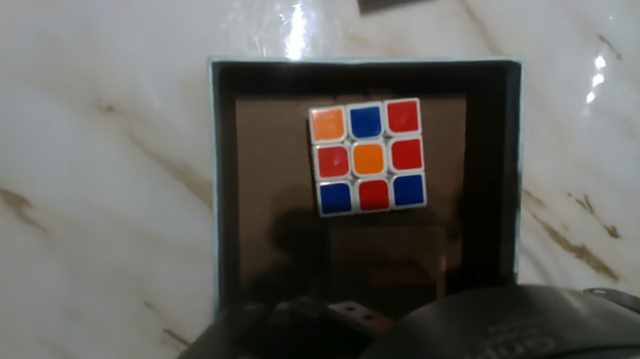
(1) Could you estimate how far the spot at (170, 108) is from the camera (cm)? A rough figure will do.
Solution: 28 centimeters
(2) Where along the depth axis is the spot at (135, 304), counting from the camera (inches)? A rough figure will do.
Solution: 12 inches
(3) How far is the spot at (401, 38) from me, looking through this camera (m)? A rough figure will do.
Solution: 0.29 meters
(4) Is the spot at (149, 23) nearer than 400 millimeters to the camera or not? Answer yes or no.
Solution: yes
